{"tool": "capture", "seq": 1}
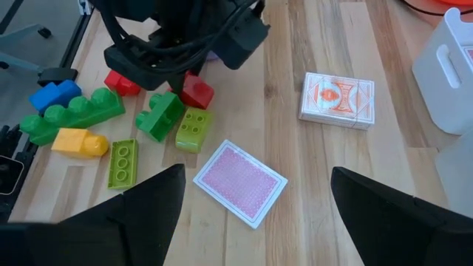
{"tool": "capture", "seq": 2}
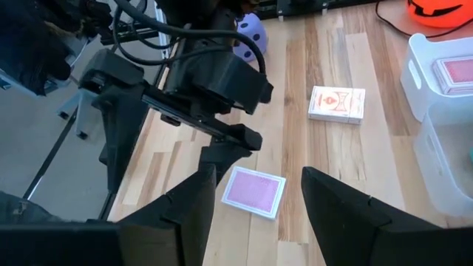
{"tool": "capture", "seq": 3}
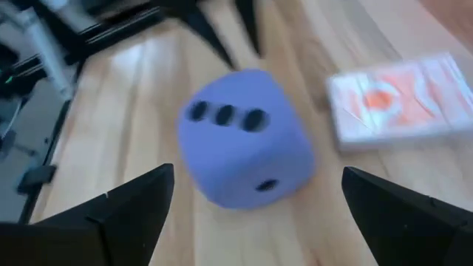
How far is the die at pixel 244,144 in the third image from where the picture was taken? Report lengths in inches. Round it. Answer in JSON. {"estimate_in": 6}
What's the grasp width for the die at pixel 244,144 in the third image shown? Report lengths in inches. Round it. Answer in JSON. {"estimate_in": 3}
